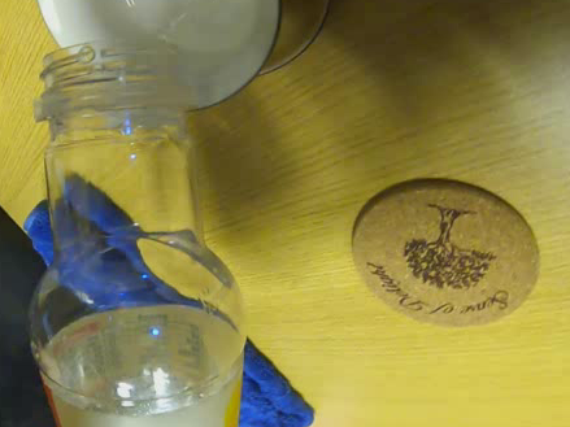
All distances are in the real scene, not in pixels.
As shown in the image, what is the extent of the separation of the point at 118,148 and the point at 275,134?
4.44 inches

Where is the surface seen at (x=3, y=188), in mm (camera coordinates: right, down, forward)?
(-284, -38, 356)

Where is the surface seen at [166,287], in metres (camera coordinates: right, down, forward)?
(-0.026, 0.019, 0.089)

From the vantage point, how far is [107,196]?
0.278ft

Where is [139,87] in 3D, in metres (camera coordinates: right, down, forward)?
(-0.030, -0.033, 0.085)

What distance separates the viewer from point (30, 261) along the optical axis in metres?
0.40

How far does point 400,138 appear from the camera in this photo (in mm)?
166

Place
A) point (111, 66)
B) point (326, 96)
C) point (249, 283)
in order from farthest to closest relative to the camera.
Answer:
point (249, 283) > point (326, 96) > point (111, 66)

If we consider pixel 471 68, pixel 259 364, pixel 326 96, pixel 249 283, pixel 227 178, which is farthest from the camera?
pixel 259 364

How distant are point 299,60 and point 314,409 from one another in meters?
0.34

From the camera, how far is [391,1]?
0.422 ft

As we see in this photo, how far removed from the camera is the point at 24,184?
332 mm

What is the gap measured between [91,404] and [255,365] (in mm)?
262

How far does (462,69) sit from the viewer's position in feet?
0.44

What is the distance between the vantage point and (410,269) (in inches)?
8.02

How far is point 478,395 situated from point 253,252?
0.652 ft

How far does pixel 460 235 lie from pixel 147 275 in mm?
145

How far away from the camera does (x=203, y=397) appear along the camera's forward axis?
3.51 inches

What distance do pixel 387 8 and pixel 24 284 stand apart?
45.0 cm

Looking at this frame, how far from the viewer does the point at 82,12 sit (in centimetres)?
12.5

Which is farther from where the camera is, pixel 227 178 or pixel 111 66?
pixel 227 178

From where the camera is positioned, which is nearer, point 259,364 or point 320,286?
point 320,286
